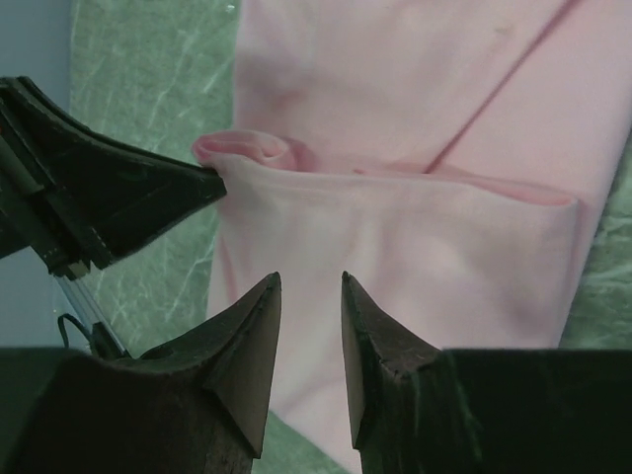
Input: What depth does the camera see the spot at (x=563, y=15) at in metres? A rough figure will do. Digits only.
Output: 0.15
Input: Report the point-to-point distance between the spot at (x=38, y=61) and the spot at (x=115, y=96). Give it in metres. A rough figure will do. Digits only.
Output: 0.19
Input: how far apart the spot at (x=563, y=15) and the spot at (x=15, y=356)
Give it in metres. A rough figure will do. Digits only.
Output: 0.19
